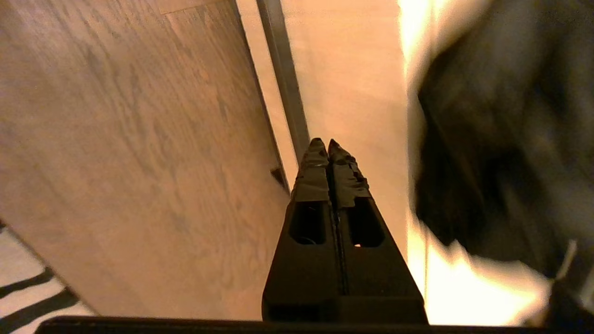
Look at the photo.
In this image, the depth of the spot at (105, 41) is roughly four hundred thirty-one millimetres.
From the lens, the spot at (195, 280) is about six hundred sixty-one millimetres away.
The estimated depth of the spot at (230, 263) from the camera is six hundred eighty-three millimetres.
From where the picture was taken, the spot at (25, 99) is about four hundred twenty millimetres away.
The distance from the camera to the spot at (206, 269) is six hundred sixty-three millimetres.
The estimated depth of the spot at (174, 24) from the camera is four hundred fifty-seven millimetres.
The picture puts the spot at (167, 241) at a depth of five hundred ninety-seven millimetres.
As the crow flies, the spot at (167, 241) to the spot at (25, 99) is three hundred twenty-six millimetres.
